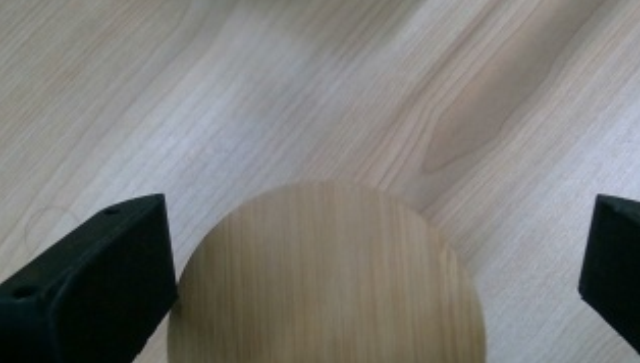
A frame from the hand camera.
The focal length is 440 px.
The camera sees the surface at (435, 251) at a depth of 9 cm.
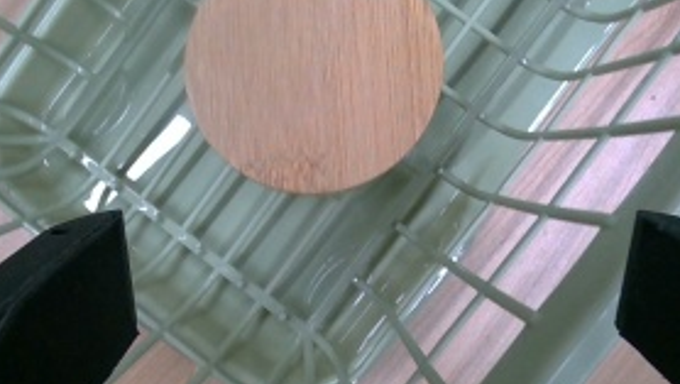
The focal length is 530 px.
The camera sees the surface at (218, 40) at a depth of 14 cm.
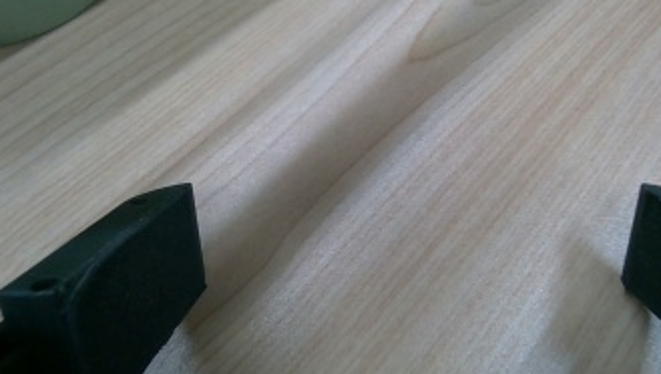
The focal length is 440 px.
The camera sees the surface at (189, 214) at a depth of 8 cm.
